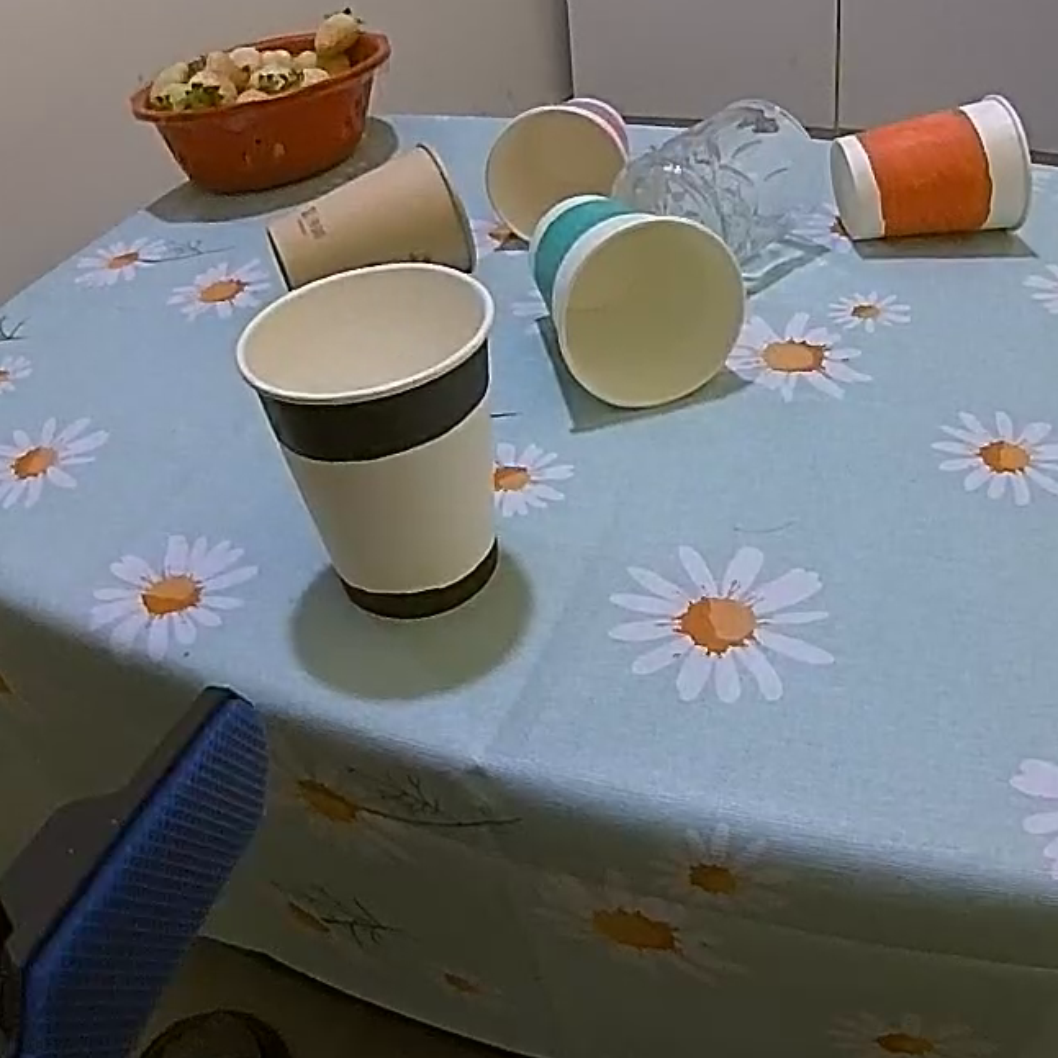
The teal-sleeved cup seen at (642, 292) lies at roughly 37.1 cm from the camera.
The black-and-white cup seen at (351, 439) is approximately 5.9 cm in width.
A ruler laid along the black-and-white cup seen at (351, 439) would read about 10.6 cm.
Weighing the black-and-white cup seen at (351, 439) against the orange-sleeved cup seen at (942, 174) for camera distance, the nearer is the black-and-white cup.
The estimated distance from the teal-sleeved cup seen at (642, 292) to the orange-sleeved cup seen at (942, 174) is 19.3 cm.
